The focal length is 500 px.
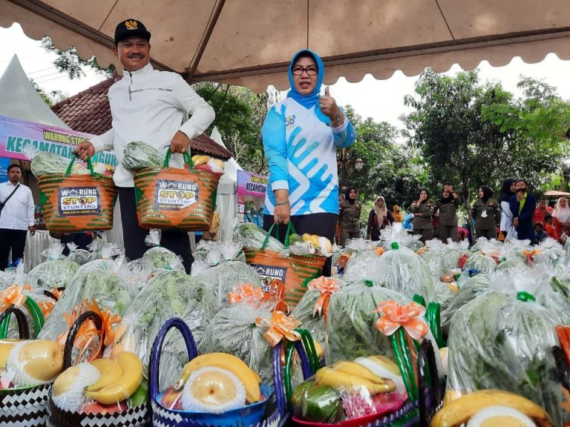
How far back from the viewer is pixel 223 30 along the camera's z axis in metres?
5.44

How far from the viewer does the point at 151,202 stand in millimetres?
2698

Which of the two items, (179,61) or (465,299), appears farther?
(179,61)

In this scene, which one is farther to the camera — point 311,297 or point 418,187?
point 418,187

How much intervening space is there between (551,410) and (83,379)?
1091 millimetres

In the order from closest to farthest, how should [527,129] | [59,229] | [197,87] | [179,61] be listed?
[59,229], [179,61], [527,129], [197,87]

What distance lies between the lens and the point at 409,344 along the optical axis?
1285 mm

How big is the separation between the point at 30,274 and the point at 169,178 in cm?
110

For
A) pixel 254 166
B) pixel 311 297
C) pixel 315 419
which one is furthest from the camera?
pixel 254 166

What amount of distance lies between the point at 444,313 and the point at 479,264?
1356mm

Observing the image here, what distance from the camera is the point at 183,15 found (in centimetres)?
515

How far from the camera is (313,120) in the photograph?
3.16 m

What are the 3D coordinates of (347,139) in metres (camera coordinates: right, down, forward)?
(0.39, -0.46, 3.11)

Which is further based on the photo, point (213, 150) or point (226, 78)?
point (213, 150)

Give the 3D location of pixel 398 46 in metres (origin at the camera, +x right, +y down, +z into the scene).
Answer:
(1.21, -1.79, 5.35)

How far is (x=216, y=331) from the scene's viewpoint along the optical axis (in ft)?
5.17

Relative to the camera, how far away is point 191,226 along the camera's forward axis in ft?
9.15

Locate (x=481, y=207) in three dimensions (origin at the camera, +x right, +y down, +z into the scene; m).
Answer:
(4.12, -0.13, 10.57)

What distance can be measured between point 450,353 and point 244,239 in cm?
163

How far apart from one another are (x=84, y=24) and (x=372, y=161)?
28.8 m

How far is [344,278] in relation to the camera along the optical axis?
2.10 metres

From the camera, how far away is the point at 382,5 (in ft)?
16.3

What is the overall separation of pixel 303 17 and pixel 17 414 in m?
4.87
